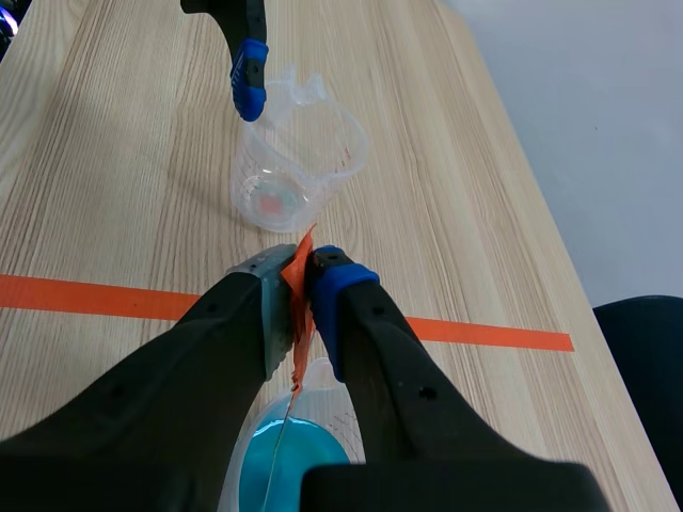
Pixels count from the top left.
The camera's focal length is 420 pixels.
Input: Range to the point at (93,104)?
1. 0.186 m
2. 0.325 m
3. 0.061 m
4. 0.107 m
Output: 2
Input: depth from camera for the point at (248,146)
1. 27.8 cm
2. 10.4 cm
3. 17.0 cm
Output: 1
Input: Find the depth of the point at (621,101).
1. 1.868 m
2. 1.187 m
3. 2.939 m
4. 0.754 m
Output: 4
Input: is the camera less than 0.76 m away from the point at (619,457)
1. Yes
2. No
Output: 1
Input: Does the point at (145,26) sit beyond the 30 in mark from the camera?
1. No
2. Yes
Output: 1
